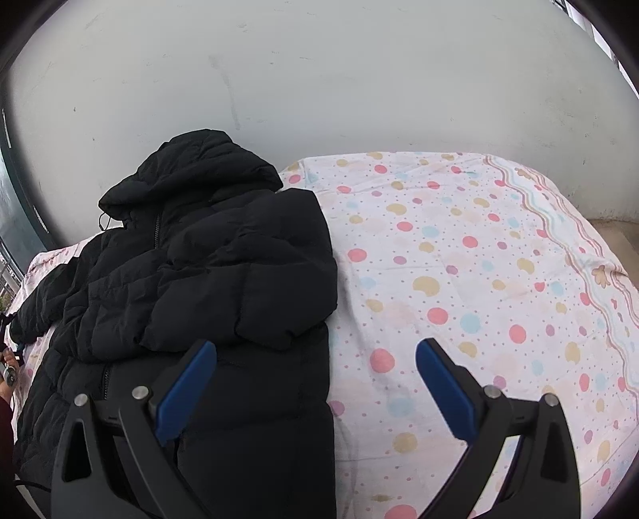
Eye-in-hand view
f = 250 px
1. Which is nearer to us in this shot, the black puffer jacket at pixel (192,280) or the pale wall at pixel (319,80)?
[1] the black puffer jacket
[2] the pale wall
[1] the black puffer jacket
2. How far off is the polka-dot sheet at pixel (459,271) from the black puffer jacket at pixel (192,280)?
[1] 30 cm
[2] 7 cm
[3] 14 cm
[1] 30 cm
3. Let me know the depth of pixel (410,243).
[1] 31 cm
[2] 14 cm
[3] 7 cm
[1] 31 cm
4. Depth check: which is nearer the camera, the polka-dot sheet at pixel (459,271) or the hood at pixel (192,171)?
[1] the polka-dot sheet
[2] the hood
[1] the polka-dot sheet
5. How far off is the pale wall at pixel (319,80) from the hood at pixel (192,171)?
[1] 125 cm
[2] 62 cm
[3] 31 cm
[3] 31 cm
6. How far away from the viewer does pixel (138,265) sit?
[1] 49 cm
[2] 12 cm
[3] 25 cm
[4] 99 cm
[3] 25 cm
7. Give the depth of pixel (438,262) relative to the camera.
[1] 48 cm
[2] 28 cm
[2] 28 cm
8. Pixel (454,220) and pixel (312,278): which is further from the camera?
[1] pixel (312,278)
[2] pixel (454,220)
[2] pixel (454,220)
